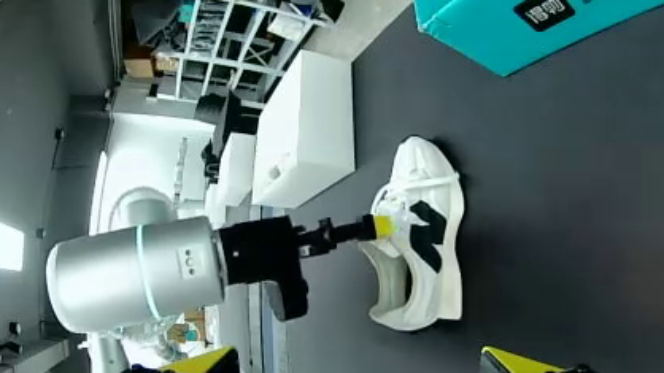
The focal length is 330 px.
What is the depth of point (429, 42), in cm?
53.6
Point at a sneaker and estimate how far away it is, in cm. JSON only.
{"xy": [416, 265], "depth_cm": 42.5}
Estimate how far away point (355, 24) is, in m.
2.52
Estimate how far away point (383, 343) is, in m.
0.60
